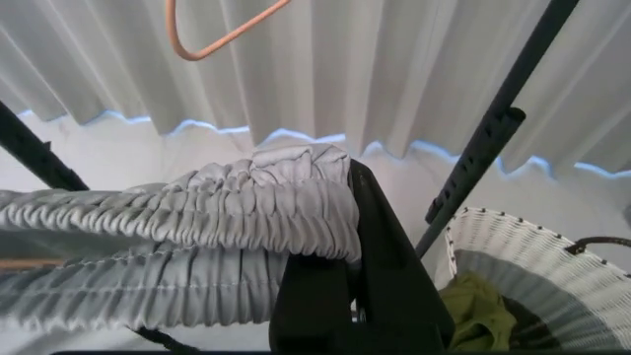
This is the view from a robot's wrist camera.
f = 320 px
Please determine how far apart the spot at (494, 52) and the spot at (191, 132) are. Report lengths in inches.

45.7 inches.

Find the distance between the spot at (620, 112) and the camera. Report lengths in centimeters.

97.6 centimeters.

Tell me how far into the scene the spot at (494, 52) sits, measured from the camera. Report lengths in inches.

37.0 inches.

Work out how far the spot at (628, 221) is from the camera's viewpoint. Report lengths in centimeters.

114.3 centimeters.

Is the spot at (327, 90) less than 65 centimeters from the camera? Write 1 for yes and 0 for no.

0

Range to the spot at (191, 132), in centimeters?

138.2 centimeters.

